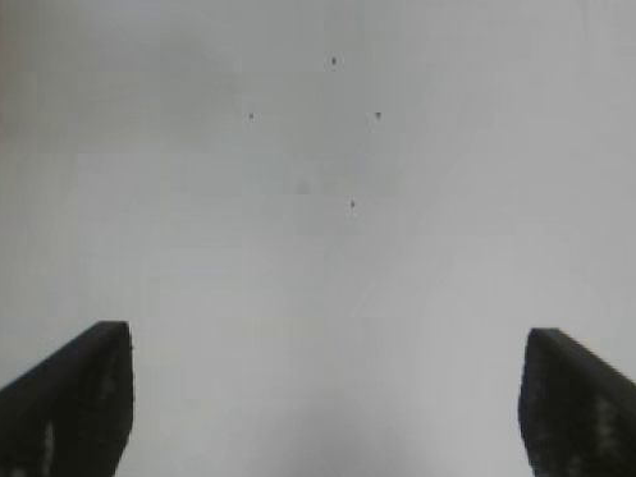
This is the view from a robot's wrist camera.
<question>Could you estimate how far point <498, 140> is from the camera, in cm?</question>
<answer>About 39.0 cm</answer>
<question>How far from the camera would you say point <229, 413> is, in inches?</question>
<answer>About 15.8 in</answer>
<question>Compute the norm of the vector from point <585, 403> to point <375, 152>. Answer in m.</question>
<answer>About 0.304 m</answer>
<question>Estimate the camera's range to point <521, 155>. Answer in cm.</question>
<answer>About 39.0 cm</answer>
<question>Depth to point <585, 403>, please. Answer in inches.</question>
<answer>About 3.9 in</answer>
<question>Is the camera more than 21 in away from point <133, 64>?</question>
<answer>No</answer>
